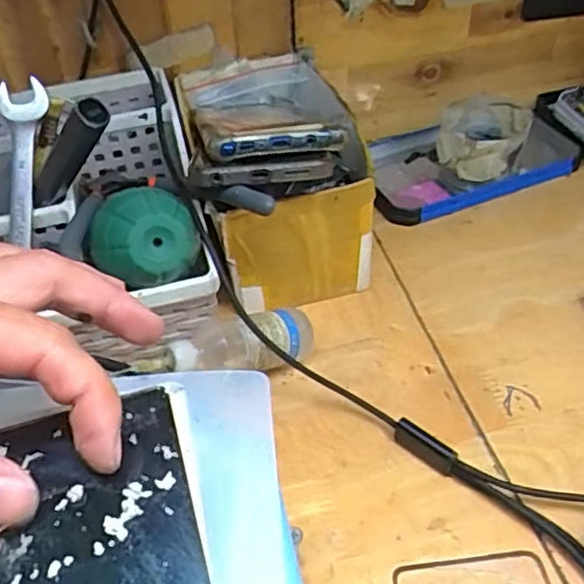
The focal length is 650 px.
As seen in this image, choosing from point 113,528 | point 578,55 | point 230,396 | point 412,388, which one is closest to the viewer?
point 113,528

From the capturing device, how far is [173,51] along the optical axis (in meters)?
0.483

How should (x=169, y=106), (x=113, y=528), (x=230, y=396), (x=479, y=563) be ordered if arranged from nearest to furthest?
(x=113, y=528) < (x=230, y=396) < (x=479, y=563) < (x=169, y=106)

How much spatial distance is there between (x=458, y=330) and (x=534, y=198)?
0.486ft

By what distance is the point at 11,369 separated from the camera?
7.67 inches

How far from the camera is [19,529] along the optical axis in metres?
0.193

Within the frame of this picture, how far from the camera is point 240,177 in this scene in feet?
1.143

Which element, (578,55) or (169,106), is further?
(578,55)

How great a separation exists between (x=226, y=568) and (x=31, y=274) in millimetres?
125

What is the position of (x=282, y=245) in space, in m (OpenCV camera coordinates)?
(-0.006, -0.028, 0.399)

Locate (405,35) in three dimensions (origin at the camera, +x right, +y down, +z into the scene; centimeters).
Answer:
(8.8, -19.9, 51.2)

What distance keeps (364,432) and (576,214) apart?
0.236 metres

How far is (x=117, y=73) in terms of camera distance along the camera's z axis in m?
0.473

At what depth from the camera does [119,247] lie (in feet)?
1.099

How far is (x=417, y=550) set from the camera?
0.321 m

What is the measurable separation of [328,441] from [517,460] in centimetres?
10.1

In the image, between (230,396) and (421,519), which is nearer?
(230,396)

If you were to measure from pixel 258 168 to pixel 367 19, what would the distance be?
0.715ft

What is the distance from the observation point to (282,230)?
1.280ft

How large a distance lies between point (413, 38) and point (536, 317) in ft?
0.792

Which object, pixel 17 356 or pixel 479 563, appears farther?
pixel 479 563

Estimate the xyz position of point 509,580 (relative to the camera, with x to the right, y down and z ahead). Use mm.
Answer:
(101, 134, 308)

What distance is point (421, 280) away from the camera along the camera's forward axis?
0.450 metres
